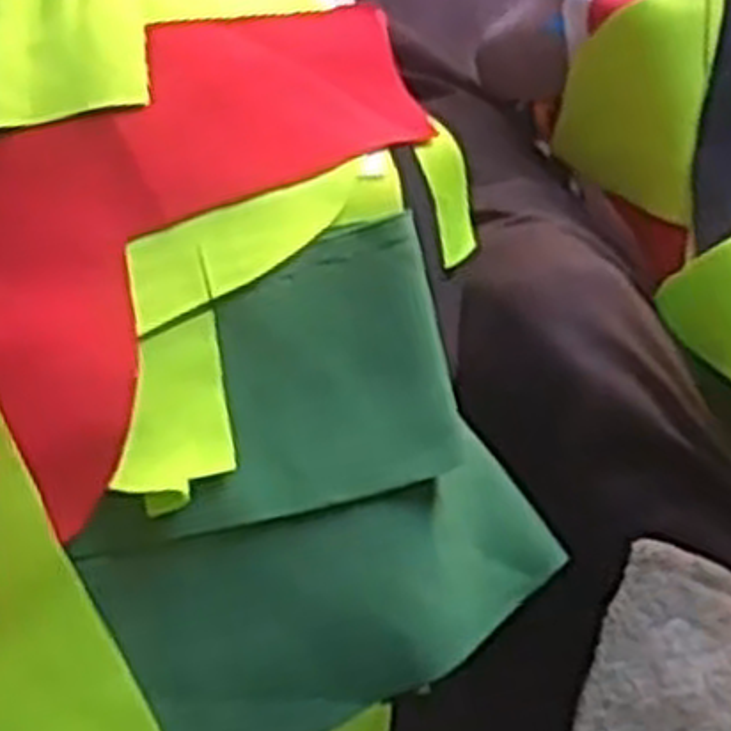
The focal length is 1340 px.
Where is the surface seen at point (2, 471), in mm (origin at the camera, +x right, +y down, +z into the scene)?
(-101, 30, 367)

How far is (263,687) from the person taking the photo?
1.291 feet

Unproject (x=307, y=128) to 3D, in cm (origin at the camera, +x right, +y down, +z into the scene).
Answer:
(-1.8, -7.5, 42.3)

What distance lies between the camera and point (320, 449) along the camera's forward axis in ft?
1.294

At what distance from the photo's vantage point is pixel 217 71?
41.6cm

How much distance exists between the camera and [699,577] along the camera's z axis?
1.493 feet

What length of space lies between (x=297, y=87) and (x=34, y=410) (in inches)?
5.36

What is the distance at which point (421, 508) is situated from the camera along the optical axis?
416 mm

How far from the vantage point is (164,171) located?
1.316ft

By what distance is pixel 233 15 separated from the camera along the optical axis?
429 mm

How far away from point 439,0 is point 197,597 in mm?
658

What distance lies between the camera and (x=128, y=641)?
374 mm

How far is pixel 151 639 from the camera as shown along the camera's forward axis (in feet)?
1.235

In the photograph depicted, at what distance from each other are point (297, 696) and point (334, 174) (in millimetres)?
158

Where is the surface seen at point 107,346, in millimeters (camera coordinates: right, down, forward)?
(-75, -5, 383)
